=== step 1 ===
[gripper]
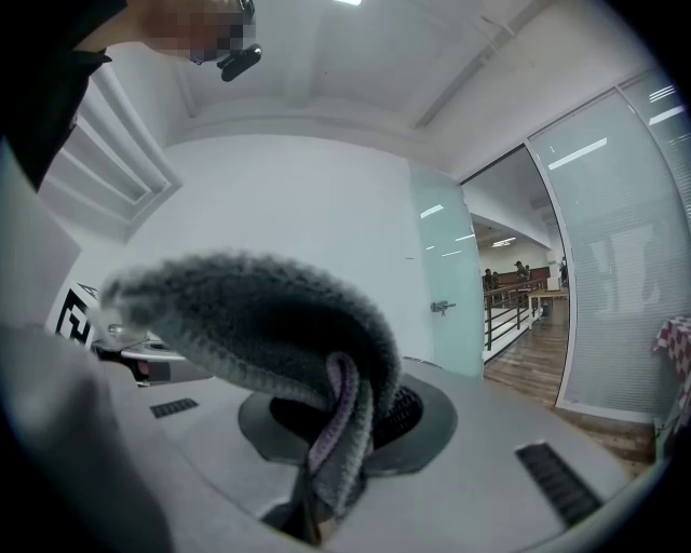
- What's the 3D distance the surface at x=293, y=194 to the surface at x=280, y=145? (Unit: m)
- 0.51 meters
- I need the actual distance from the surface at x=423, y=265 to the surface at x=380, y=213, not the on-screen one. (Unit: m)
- 0.57 meters
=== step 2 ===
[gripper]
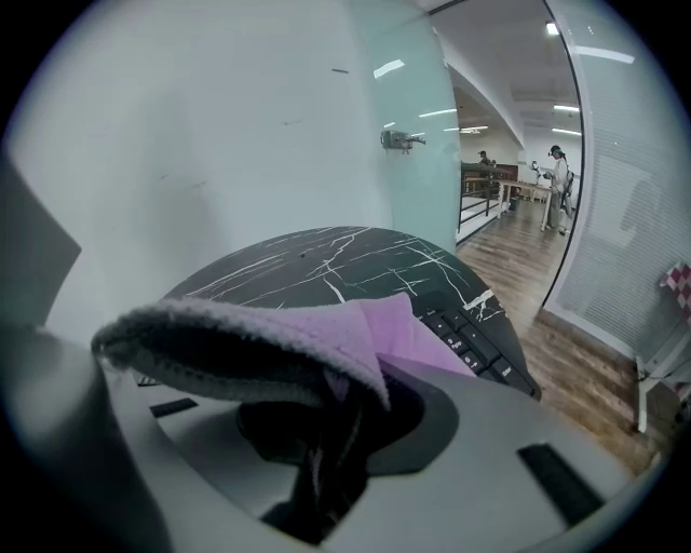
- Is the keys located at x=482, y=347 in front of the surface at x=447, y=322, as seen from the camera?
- Yes
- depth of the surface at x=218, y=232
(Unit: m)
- 0.49 meters
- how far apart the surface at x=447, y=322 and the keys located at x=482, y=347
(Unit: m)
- 0.04 meters
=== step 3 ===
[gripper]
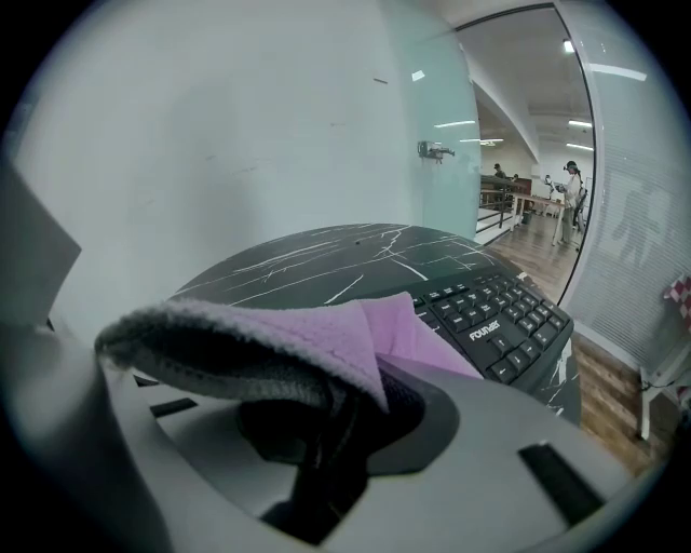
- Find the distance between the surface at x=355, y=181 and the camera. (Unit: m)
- 0.67 meters
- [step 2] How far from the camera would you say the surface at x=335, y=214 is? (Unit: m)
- 0.71 meters
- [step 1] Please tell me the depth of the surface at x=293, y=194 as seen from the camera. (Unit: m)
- 1.05 meters
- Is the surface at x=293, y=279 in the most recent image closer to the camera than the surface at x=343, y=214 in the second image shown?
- Yes
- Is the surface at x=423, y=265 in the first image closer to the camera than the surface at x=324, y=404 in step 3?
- No
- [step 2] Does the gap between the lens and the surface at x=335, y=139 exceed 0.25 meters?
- Yes
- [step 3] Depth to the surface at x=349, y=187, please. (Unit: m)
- 0.66 meters
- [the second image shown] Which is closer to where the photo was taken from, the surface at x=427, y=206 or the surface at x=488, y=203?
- The surface at x=427, y=206
